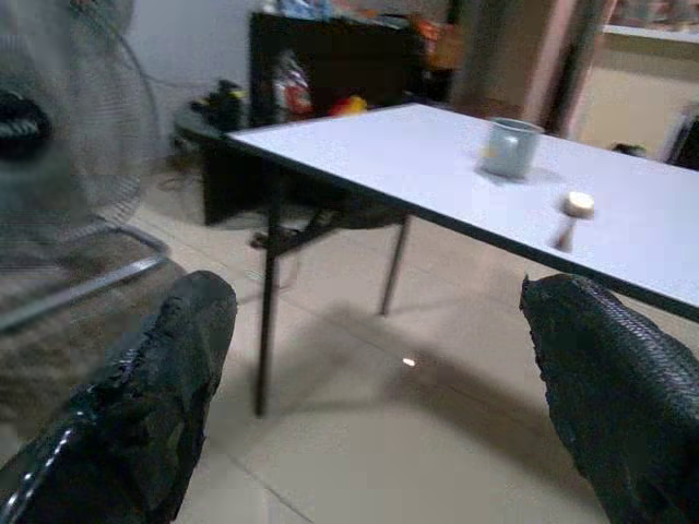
Query: Give the depth of point (585,345) relative to the camera. Use cm. Roughly is fine.
Result: Close to 8 centimetres.
Query: Which one is closer to the lens, point (165,309) or point (98,139), in this image?
Result: Closer: point (165,309)
Query: What's the depth to point (99,111)? Use cm. Roughly is fine.
Result: 70 centimetres from the camera.
Query: Of the two, point (318,128) and point (48,92), which is closest to the camera?
Result: Looks like point (48,92).
